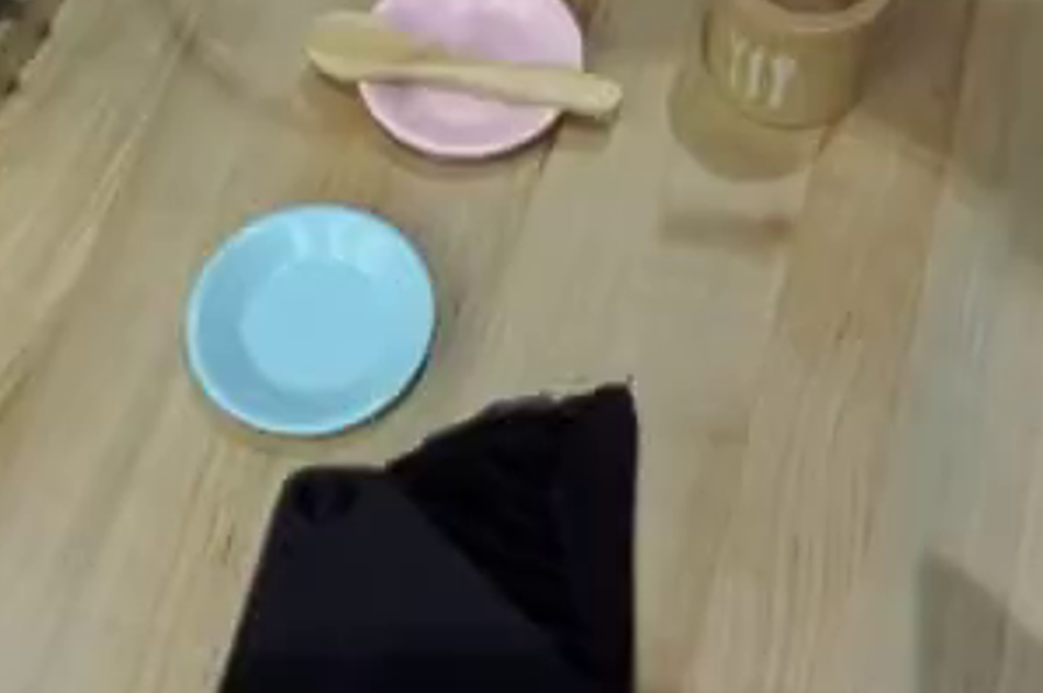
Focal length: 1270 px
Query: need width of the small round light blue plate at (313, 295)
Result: 7.8 centimetres
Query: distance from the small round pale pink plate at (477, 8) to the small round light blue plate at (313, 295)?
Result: 12.1 centimetres
